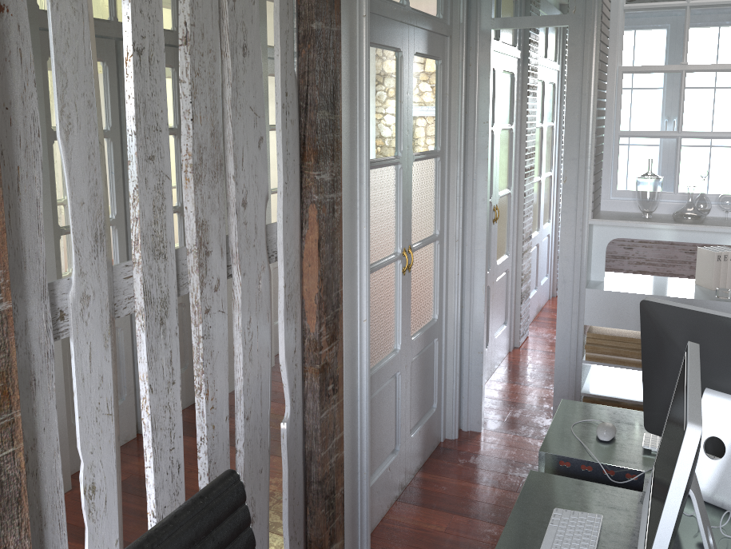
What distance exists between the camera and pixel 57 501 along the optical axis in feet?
4.75

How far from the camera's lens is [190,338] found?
422cm

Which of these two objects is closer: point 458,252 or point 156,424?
point 156,424

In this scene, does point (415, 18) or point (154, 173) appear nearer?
point (154, 173)

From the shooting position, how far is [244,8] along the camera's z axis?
1837mm

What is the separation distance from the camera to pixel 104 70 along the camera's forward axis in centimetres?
340

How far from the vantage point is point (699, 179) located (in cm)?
351

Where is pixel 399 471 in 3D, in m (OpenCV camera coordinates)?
(0.15, 0.88, 3.26)

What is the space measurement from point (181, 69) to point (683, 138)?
9.00ft

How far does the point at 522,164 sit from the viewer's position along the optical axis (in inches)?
196

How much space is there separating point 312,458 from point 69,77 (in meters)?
1.51

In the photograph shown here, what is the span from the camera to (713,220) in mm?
3358

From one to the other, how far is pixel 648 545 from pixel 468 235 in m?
2.47

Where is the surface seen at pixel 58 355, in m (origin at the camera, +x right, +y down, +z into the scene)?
(-1.37, 0.36, 3.22)

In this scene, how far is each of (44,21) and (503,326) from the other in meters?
3.40

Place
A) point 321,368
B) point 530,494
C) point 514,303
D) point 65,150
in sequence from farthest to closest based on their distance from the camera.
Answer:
point 514,303 → point 321,368 → point 530,494 → point 65,150

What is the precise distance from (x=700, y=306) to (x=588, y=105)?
1084 mm

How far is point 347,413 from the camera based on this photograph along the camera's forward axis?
258 cm

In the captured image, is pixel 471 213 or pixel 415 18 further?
pixel 471 213

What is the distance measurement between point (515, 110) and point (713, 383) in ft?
10.6

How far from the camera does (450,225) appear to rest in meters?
3.58

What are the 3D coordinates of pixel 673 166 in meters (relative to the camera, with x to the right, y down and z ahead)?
(1.57, -0.55, 3.55)

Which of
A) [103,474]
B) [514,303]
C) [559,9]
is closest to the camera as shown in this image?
[103,474]
